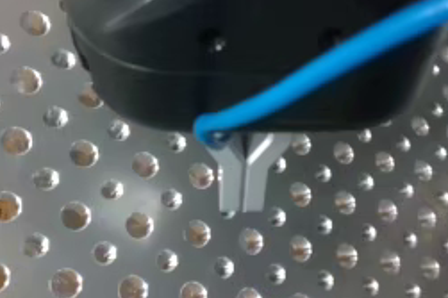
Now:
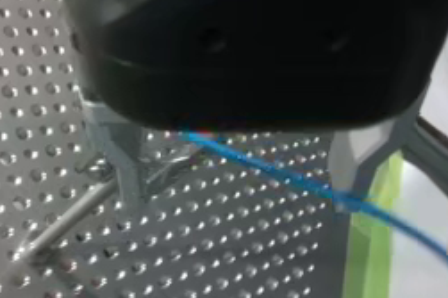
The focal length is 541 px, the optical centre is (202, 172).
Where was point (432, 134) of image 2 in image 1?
out of view
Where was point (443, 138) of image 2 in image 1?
out of view
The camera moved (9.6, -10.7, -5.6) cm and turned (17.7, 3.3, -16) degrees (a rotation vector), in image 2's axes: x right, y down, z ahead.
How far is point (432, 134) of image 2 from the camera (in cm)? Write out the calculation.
Match in image 1: out of view, so can't triangulate
Depth by eye ≈ 60.1 cm
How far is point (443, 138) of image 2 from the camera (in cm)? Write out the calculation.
Match in image 1: out of view, so can't triangulate
Depth by eye ≈ 60.6 cm
